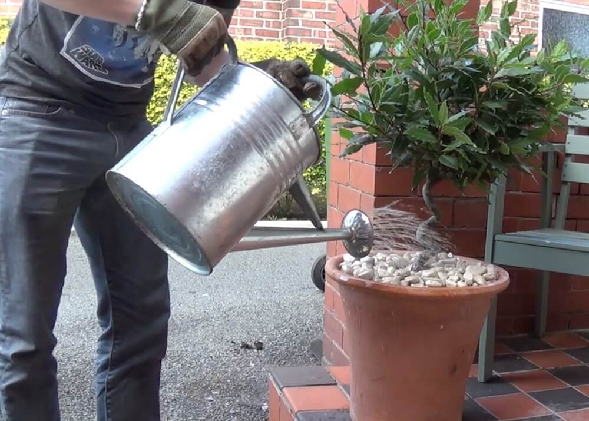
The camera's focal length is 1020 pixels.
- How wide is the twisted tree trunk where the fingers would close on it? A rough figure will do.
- 3cm
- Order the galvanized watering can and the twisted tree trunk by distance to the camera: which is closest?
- The galvanized watering can
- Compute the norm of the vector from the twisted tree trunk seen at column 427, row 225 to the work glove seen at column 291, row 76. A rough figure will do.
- 56cm
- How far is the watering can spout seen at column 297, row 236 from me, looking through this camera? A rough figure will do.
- 166cm
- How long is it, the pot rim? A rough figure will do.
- 33cm
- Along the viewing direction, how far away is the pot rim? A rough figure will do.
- 182cm
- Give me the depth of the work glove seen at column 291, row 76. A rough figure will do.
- 170cm
